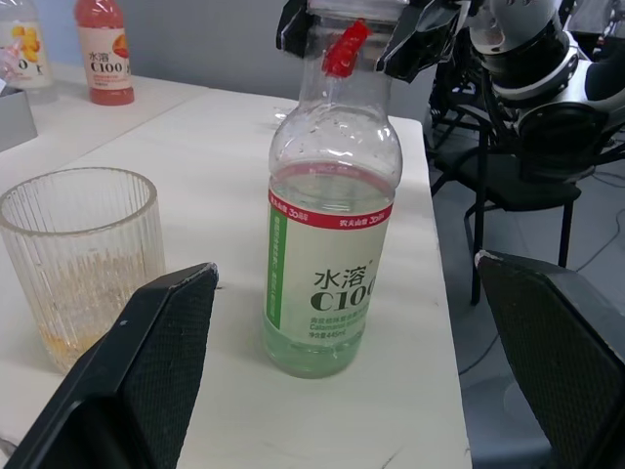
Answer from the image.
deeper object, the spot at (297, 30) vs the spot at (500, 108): the spot at (500, 108)
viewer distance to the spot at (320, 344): 20.5 cm
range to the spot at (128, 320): 6.6 cm
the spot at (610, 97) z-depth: 26.6 cm
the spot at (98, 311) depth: 18.6 cm
